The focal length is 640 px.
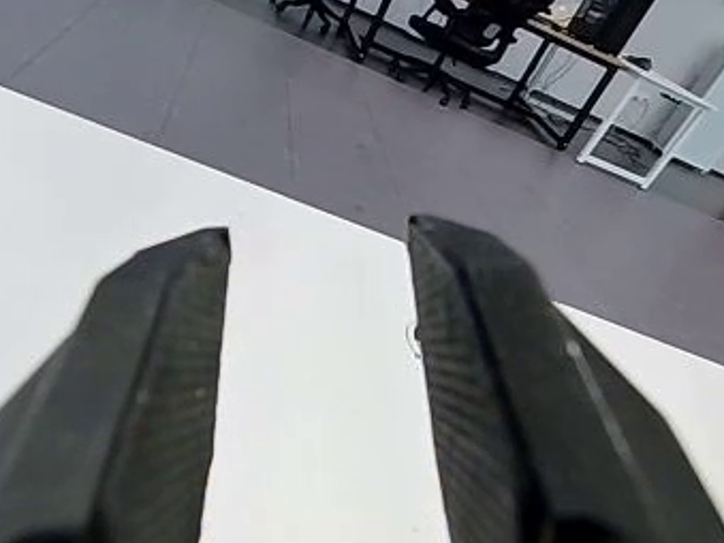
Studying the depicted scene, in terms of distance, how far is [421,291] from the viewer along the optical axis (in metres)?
0.088

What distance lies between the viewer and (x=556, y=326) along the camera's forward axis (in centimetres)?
7.1

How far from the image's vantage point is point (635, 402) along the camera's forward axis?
67 mm

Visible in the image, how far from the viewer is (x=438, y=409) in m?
0.082

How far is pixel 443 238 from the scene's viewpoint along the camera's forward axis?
0.085m

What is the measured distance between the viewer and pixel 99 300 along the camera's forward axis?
6.9 centimetres

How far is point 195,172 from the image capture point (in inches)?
19.61
